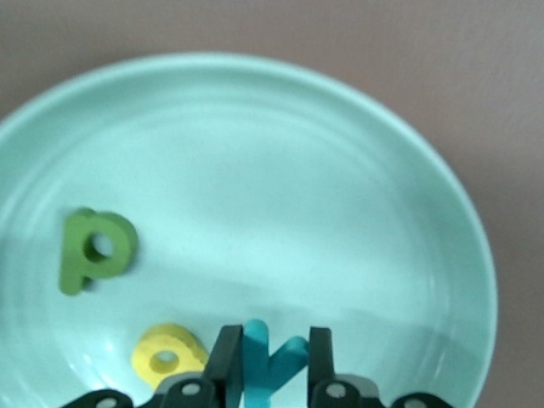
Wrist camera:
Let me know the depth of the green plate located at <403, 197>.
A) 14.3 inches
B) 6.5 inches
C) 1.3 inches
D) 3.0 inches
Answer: B
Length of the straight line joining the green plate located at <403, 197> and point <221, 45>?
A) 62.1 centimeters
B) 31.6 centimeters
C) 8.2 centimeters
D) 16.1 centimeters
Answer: C
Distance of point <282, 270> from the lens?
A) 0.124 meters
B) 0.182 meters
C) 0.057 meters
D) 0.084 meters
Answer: B
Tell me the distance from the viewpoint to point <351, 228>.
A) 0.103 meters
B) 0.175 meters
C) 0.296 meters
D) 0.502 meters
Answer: B
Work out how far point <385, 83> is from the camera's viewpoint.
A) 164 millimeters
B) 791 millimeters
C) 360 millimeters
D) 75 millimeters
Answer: A
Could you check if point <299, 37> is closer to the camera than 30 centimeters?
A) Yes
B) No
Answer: A
